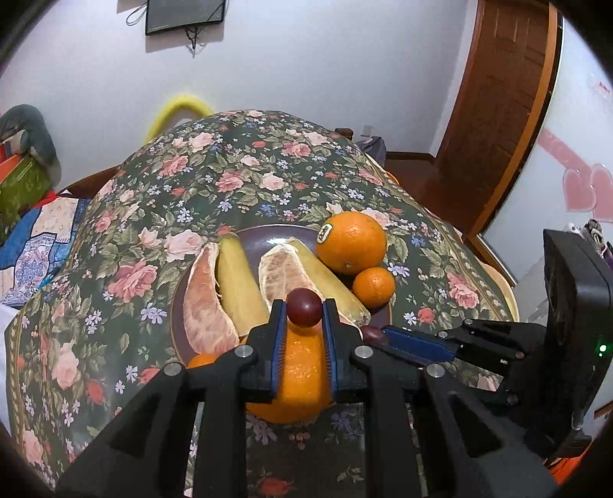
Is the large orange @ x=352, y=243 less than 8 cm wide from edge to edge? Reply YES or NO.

YES

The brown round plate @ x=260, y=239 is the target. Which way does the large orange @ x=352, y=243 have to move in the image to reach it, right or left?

Left

